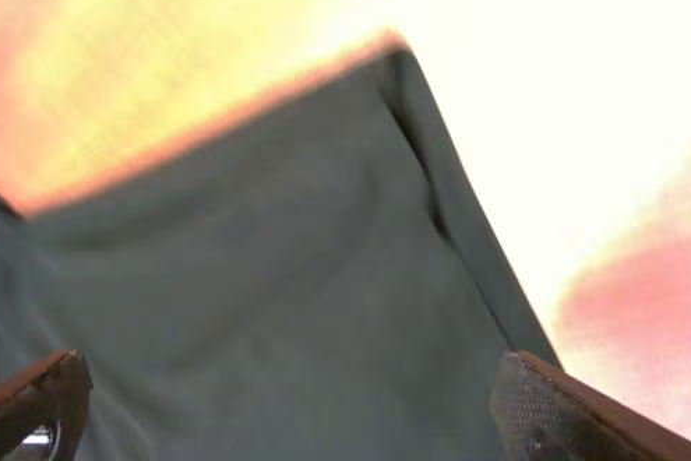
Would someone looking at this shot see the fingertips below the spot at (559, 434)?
no
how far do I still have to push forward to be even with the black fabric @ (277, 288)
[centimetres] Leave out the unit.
16.6
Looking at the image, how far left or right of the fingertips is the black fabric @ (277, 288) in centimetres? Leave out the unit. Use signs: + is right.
-1.0
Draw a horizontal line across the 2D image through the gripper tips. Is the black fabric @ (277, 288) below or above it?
above
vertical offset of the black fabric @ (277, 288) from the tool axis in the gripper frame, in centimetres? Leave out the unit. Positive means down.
9.3
